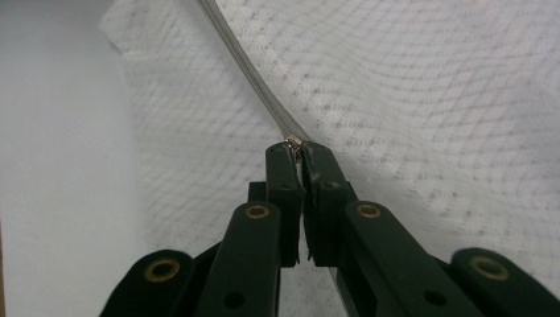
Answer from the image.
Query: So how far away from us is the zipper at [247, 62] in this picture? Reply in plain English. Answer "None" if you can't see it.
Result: 13.6 centimeters or so.
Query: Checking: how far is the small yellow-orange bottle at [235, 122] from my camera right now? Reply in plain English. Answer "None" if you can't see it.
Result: None
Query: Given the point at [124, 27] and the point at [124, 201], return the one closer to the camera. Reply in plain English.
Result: The point at [124, 201], I think.
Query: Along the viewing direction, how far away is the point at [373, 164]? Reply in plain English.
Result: It's roughly 10.5 centimeters from the lens.
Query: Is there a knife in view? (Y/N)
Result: N
